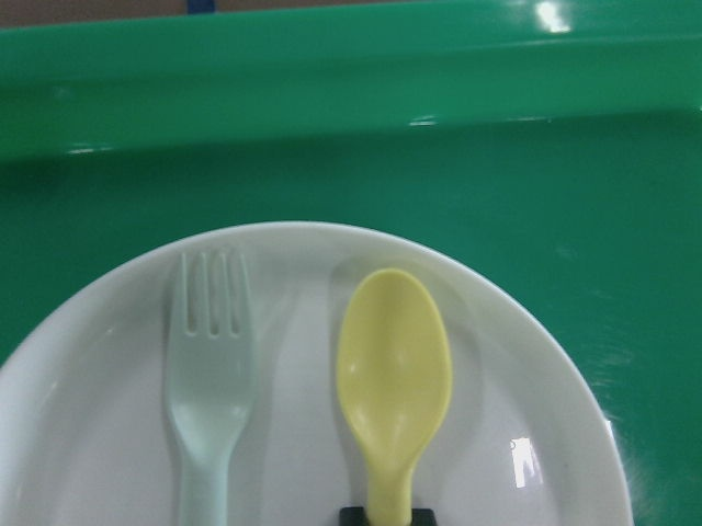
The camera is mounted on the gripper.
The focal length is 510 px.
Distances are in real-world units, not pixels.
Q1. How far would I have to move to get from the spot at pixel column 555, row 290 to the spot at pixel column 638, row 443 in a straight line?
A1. Just about 58 millimeters.

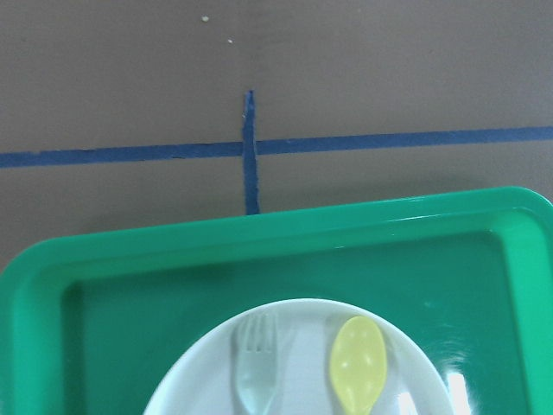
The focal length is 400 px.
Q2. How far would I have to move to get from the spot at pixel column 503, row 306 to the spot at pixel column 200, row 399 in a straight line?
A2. Just about 206 millimeters.

